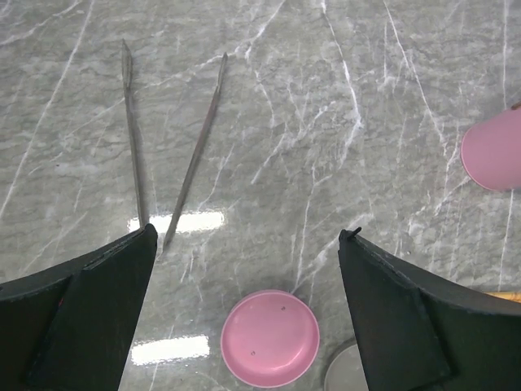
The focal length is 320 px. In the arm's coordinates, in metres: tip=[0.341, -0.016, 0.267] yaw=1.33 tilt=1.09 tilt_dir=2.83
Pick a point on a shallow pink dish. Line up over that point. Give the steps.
Shallow pink dish: pixel (270, 337)
Spot straight below the gripper: (227, 252)
Gap right in the picture ≈ 0.053 m
Gap up in the picture ≈ -0.099 m
Picture right, in the arm's axes = (cos(yaw), sin(yaw)) = (cos(1.33), sin(1.33)) = (0.238, 0.971)
Picture up, in the arm's axes = (-sin(yaw), cos(yaw)) = (-0.971, 0.238)
Move = gap right · picture right + gap up · picture up = 0.053 · (0.238, 0.971) + (-0.099) · (-0.971, 0.238) = (0.109, 0.028) m
Target = tip + move = (0.341, -0.016) + (0.109, 0.028) = (0.450, 0.012) m
Distance to move = √(0.109² + 0.028²) = 0.113 m
Lined up to begin with (within 0.02 m)? 0.113 ≥ 0.02, so no
